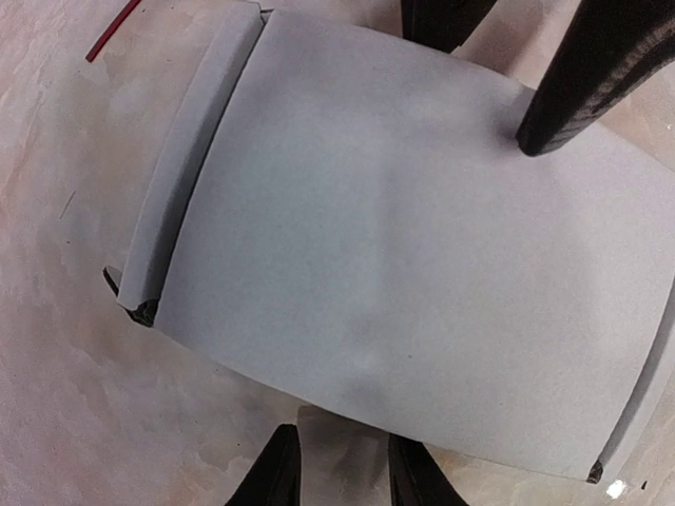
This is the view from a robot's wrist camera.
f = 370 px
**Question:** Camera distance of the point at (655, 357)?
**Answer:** About 6.3 cm.

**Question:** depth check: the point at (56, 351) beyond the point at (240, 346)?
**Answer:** Yes.

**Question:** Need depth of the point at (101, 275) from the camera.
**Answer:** About 10.9 cm.

